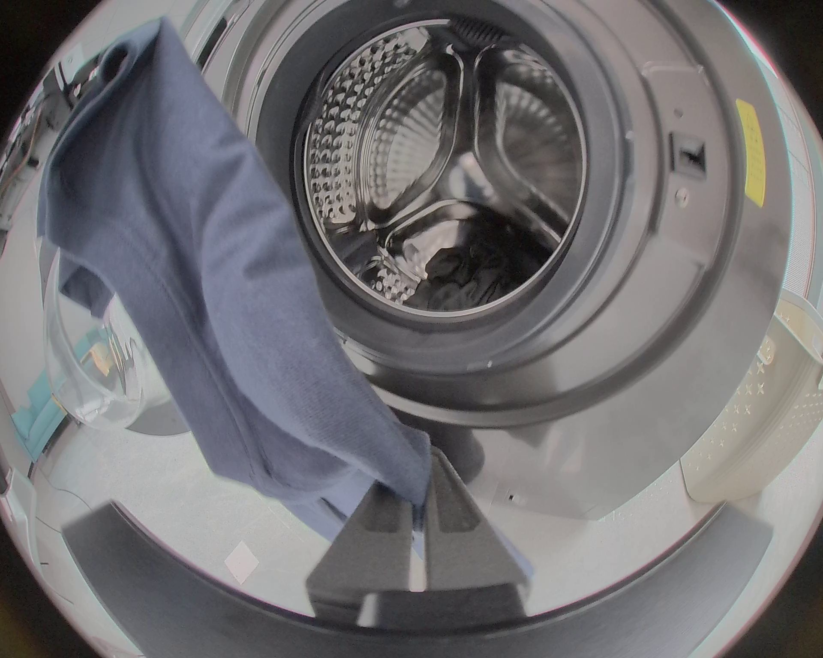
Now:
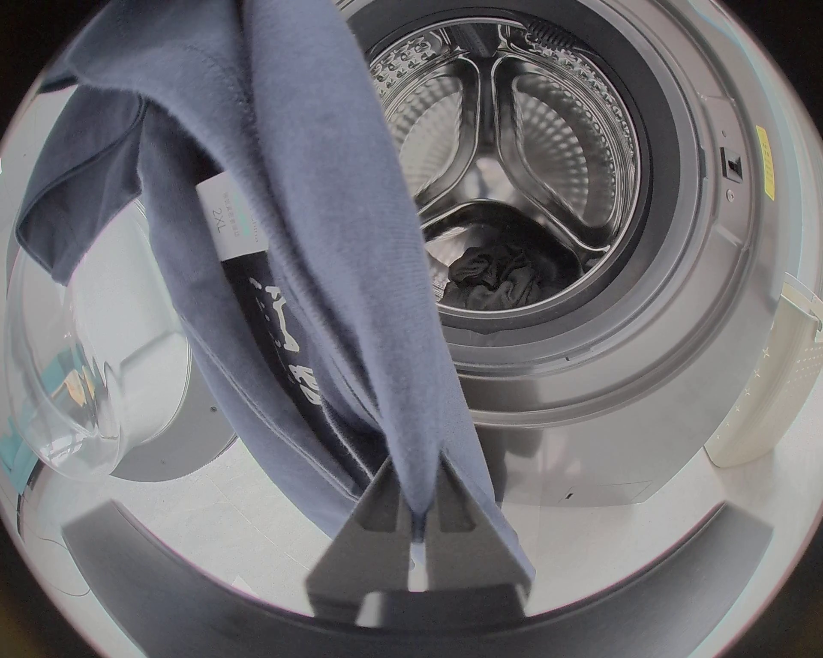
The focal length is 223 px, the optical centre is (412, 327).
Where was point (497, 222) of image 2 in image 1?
[477, 220]
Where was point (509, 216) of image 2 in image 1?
[488, 214]
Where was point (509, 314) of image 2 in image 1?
[448, 316]
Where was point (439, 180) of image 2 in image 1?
[421, 178]
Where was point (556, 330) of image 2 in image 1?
[466, 339]
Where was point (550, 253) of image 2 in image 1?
[532, 252]
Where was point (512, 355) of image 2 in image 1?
[424, 357]
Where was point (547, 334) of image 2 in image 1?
[458, 342]
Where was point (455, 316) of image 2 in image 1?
[402, 315]
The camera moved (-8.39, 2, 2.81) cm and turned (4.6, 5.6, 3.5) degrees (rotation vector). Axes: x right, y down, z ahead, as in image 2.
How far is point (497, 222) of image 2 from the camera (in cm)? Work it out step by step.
Match in image 1: (477, 220)
Lens distortion: too large to triangulate
Estimated depth ≈ 36.1 cm
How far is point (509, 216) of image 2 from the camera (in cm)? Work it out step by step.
Match in image 1: (488, 214)
Lens distortion: too large to triangulate
Estimated depth ≈ 34.6 cm
